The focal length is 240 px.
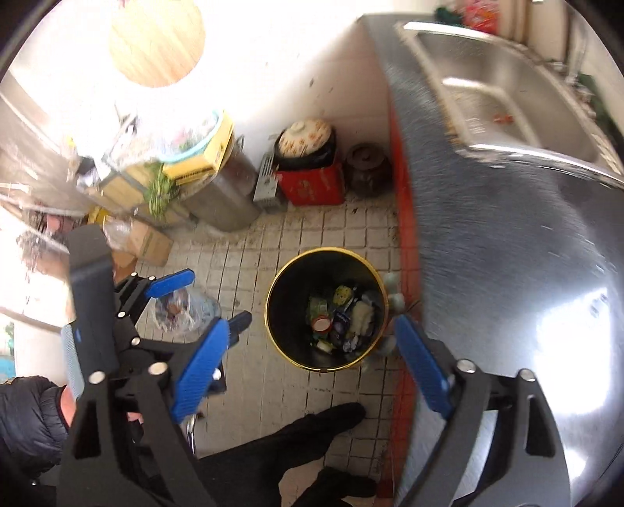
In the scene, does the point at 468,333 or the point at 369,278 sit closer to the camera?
the point at 468,333

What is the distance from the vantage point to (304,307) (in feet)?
2.151

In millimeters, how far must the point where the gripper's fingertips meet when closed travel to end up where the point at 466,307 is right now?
115

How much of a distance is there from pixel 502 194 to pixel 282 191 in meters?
1.020

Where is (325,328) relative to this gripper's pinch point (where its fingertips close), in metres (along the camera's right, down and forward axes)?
(0.033, 0.156, 0.488)

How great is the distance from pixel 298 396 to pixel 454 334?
885mm

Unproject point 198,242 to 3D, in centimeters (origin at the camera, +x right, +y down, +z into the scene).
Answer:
(-66.1, -7.7, 126.9)

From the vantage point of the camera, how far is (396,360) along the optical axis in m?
0.807

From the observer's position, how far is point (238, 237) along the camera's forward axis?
1200 mm

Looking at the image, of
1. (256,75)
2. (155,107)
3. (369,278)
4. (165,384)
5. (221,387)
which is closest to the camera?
(165,384)

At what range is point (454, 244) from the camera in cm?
16.8

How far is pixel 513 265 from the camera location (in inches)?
5.75

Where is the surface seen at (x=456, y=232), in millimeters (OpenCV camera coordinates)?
(117, -19, 171)

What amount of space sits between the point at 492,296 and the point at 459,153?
14.4 cm

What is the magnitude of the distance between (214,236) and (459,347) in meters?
1.297

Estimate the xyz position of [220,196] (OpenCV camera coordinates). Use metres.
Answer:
(-0.404, -0.262, 0.973)

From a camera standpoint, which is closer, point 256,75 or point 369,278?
point 369,278

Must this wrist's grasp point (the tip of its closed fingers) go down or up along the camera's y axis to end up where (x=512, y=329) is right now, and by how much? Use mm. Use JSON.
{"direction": "down", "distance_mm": 21}

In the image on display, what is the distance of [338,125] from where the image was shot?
0.947 m

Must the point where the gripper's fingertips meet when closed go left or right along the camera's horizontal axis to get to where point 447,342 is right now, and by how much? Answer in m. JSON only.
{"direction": "right", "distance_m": 0.097}

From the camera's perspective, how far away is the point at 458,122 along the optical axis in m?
0.196

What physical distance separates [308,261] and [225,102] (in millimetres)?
836

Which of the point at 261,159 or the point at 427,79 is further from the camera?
the point at 261,159

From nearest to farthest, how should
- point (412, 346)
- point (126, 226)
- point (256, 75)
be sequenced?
1. point (412, 346)
2. point (256, 75)
3. point (126, 226)

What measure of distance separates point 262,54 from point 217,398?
1.469 metres

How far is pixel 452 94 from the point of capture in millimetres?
213

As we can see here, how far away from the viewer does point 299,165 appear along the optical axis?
88.3cm
